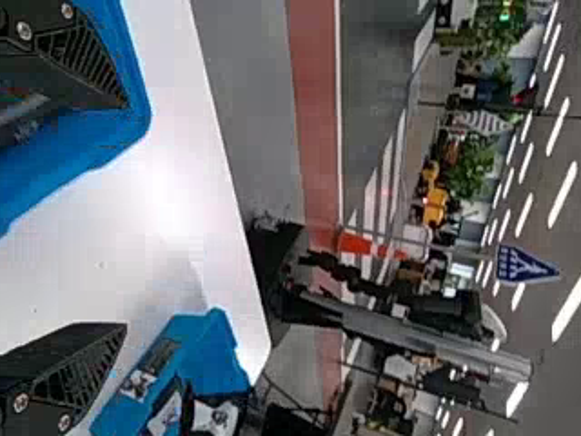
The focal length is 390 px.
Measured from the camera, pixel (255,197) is 2.40 metres away.
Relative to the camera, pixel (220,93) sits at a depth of 1.88 metres.
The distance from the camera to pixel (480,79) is 10.38 metres.
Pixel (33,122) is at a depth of 0.30 metres.
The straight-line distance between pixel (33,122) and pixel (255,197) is 2.11 metres.
